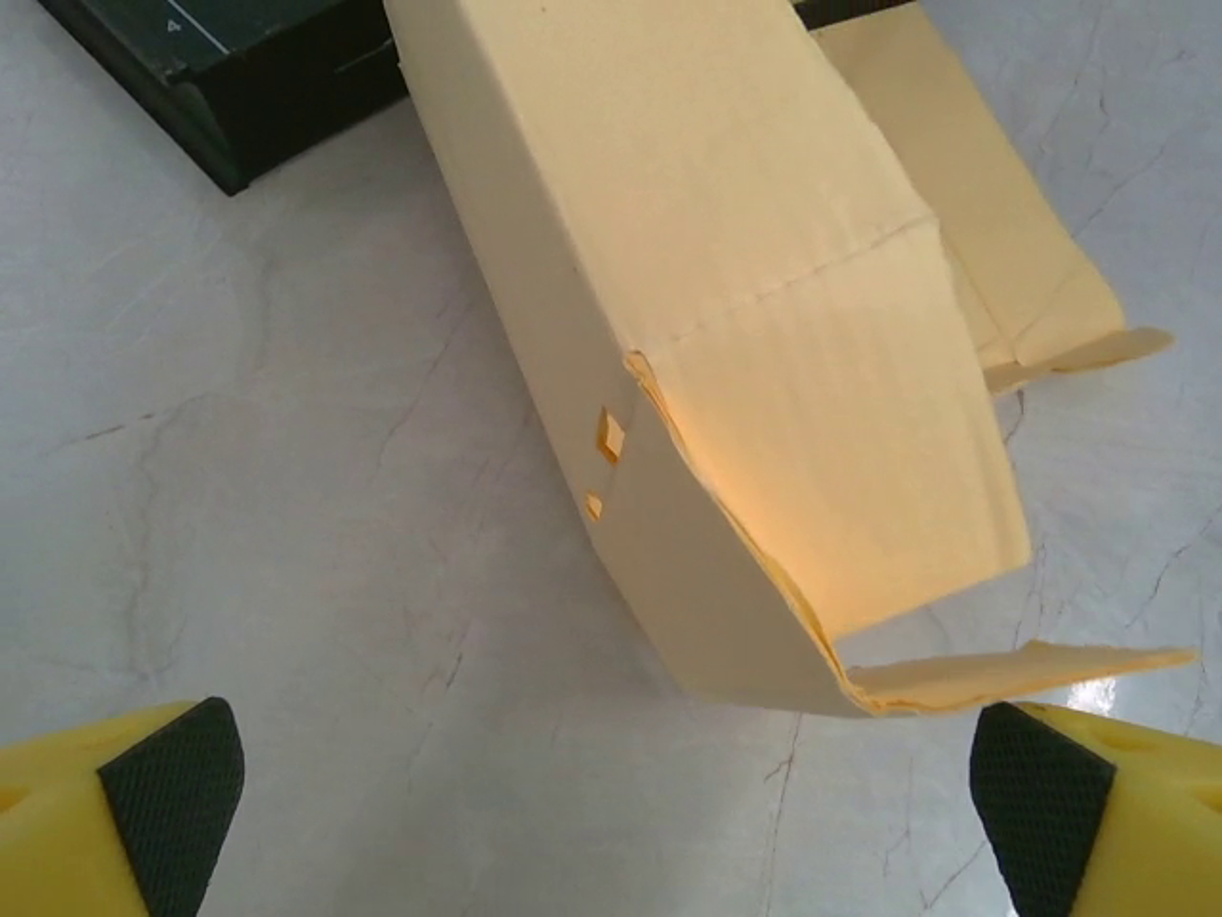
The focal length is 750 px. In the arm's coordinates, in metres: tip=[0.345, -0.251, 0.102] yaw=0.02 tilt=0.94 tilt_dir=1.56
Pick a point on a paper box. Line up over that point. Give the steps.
Paper box: pixel (753, 344)
Spot straight below the gripper: (590, 793)
Gap right in the picture ≈ 0.017 m
Gap up in the picture ≈ 0.039 m
Picture right, in the arm's axes = (cos(yaw), sin(yaw)) = (cos(0.02), sin(0.02)) = (1.000, 0.020)
Picture up, in the arm's axes = (-sin(yaw), cos(yaw)) = (-0.020, 1.000)
Move = gap right × picture right + gap up × picture up = 0.017 × (1.000, 0.020) + 0.039 × (-0.020, 1.000) = (0.016, 0.039) m
Goal = tip + move = (0.345, -0.251) + (0.016, 0.039) = (0.361, -0.212) m
Length of the move = √(0.016² + 0.039²) = 0.042 m
Lined up to begin with (within 0.02 m)? 0.042 ≥ 0.02, so no
